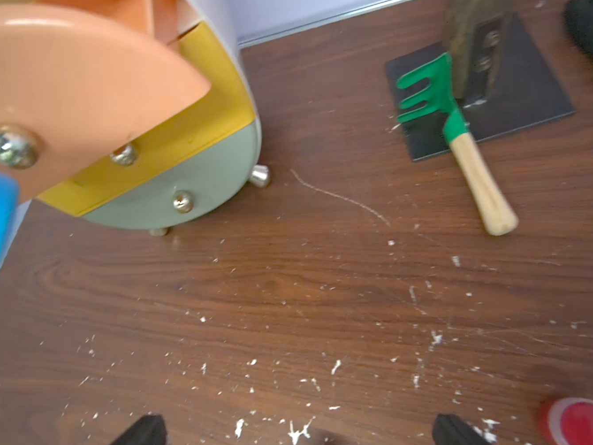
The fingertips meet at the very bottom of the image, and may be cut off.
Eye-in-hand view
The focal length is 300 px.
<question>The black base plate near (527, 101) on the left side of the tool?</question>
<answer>no</answer>
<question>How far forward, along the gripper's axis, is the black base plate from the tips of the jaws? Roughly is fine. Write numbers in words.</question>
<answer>twenty-seven centimetres</answer>
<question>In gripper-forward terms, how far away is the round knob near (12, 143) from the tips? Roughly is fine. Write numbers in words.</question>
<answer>eleven centimetres</answer>
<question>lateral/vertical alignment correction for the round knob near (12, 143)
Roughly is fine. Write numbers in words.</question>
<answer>left: fifteen centimetres, then up: seven centimetres</answer>
